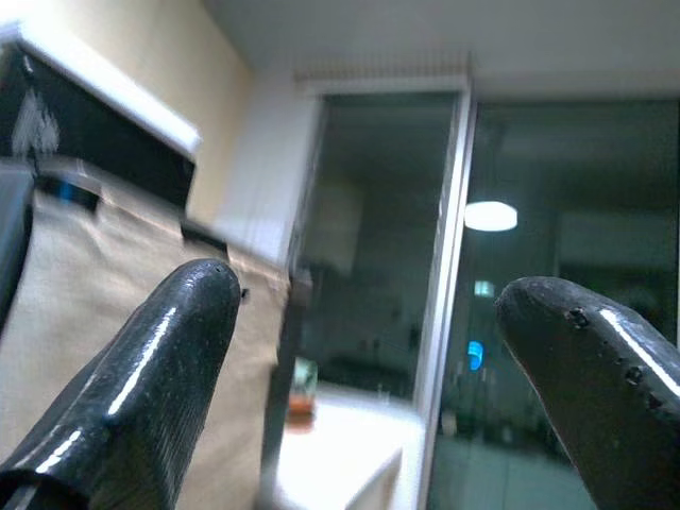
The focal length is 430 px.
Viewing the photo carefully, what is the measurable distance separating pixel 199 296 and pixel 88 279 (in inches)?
11.22

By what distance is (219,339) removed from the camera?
3.14 inches

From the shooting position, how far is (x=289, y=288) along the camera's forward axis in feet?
2.073

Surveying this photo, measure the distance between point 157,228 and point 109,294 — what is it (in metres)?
0.080

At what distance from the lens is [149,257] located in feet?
1.212

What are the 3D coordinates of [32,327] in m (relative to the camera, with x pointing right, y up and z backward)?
(-0.195, -0.048, -0.287)

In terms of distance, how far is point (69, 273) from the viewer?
0.307m

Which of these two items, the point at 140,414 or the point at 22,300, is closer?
the point at 140,414

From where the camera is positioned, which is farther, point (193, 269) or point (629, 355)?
point (193, 269)

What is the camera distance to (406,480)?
1.112 meters

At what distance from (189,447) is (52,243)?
282 millimetres

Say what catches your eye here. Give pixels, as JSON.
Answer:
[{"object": "round ceiling light", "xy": [490, 215]}]

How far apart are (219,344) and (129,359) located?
0.069 feet

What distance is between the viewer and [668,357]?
0.191 feet

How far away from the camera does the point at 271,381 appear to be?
0.614 meters

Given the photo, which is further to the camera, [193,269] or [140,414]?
[193,269]

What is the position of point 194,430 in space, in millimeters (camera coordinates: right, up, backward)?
(-24, -32, -78)

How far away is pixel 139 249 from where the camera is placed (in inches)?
14.16
